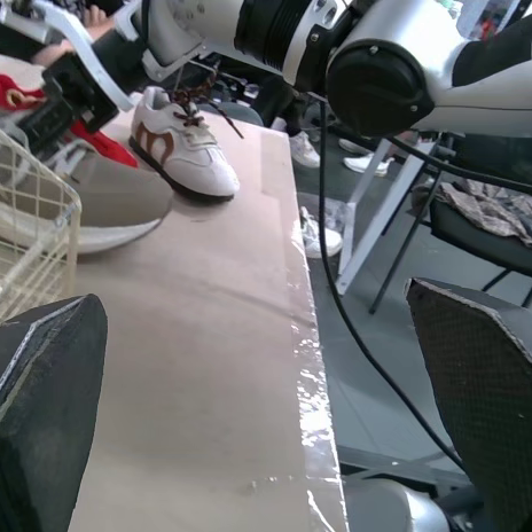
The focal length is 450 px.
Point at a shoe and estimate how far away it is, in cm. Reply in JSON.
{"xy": [171, 138], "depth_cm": 45.0}
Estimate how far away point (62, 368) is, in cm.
7.1
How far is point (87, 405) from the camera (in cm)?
8.4
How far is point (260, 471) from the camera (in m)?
0.238
